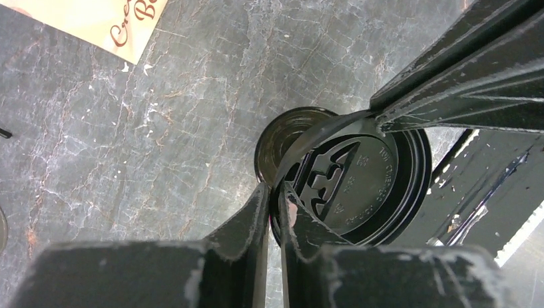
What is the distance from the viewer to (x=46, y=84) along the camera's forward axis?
1.075ft

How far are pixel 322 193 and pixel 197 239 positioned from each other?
9.13 inches

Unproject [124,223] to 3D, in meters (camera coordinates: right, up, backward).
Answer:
(-0.174, -0.082, -0.341)

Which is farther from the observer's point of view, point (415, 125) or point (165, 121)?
point (165, 121)

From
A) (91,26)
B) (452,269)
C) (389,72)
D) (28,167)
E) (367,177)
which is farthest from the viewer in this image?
(28,167)

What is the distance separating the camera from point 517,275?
1.089 ft

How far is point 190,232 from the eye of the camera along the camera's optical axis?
0.340 m

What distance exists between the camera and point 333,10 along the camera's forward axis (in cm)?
31.1

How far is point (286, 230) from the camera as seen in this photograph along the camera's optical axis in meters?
0.087

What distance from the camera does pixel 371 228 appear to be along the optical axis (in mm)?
166

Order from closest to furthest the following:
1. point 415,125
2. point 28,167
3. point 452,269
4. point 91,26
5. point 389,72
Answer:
1. point 452,269
2. point 415,125
3. point 91,26
4. point 389,72
5. point 28,167

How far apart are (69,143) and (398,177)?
351mm

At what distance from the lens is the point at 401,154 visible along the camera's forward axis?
161 mm

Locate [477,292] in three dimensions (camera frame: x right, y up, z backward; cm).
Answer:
(2.2, -1.5, -3.0)

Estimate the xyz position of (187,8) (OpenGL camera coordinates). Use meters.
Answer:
(-0.093, 0.160, -0.315)

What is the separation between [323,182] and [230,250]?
0.091m

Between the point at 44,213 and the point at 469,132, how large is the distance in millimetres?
503

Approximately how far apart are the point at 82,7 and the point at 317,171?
0.717 feet

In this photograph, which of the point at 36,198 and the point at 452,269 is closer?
the point at 452,269

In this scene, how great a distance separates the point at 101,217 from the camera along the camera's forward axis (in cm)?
34.1

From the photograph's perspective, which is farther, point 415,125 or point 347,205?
point 347,205

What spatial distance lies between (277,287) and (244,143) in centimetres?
17.7

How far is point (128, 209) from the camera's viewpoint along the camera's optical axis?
33.9 cm
